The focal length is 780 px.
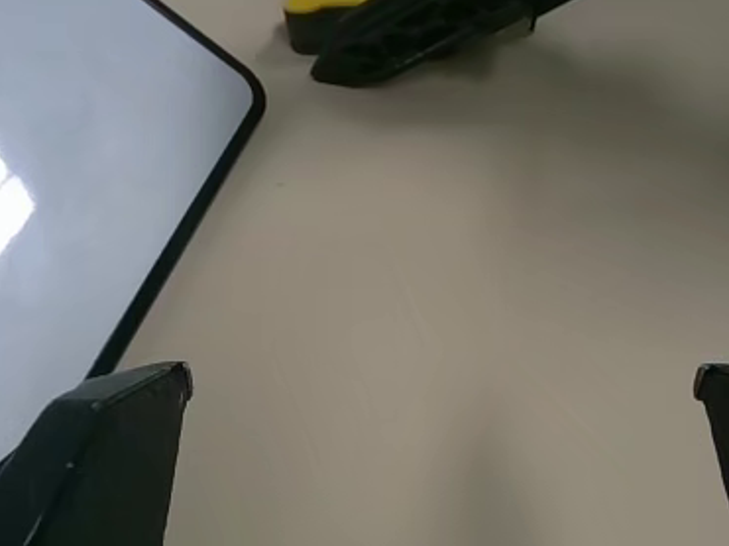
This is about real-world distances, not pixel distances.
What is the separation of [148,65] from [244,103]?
0.040 m

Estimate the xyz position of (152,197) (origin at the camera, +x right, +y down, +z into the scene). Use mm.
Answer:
(-66, -23, 245)

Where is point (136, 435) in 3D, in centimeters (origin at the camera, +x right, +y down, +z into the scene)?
(-2.4, 1.7, 8.2)

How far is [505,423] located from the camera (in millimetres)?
205

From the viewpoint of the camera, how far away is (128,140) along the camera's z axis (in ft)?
0.800

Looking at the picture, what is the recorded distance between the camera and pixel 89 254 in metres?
0.223

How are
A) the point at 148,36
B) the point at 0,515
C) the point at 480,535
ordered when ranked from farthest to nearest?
the point at 148,36, the point at 480,535, the point at 0,515

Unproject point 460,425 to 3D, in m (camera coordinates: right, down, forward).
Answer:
(0.026, 0.041, 0.206)

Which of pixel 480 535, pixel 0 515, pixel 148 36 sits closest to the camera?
pixel 0 515

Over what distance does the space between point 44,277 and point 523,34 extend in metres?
0.209

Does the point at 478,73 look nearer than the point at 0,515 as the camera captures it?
No

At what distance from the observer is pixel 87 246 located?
0.223m

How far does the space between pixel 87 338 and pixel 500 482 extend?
117 mm

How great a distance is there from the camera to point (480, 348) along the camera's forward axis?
0.222 m

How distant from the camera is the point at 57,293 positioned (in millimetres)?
212

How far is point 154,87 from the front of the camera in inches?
10.11

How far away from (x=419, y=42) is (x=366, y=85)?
35 millimetres

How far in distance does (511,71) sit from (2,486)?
272mm

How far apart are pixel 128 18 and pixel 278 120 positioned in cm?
6.4

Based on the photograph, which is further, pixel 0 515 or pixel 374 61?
pixel 374 61

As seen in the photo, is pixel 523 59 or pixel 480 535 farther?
pixel 523 59

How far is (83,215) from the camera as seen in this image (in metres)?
0.225

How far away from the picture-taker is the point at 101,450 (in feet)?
0.234
